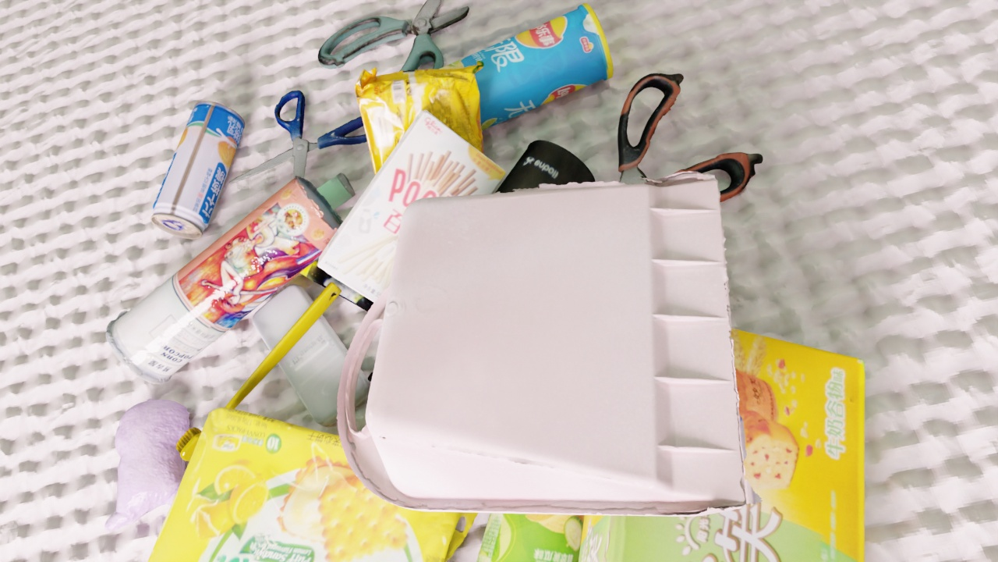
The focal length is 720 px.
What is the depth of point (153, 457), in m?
0.591
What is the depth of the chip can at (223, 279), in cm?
63.4
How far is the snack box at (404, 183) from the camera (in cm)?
60.2
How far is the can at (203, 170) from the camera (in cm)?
72.4
